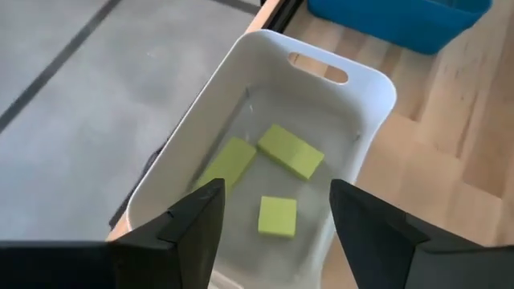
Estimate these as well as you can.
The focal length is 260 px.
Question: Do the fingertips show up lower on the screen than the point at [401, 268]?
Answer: No

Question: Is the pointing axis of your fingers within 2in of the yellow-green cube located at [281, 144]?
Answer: Yes

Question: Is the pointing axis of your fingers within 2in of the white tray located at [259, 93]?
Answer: Yes

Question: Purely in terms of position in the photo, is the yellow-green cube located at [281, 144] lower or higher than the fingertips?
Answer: Higher

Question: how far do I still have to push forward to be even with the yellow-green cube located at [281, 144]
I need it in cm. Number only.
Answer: 14.4

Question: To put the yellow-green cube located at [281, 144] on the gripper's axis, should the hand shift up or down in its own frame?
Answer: down

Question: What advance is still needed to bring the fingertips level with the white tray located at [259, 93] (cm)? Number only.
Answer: 19.3

